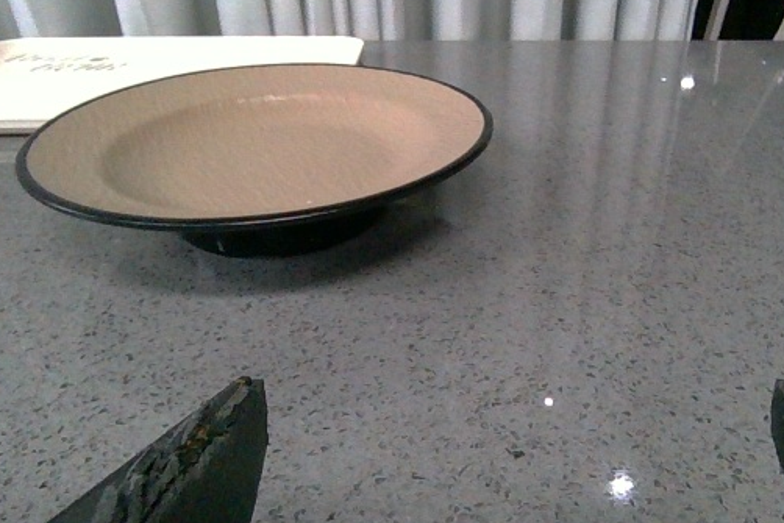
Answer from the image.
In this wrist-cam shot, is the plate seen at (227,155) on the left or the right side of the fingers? My answer: left.
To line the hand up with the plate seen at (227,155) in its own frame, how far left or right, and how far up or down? Go 14.0 cm to the left and 5.8 cm down.
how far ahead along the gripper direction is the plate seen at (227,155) 26.2 cm or so.
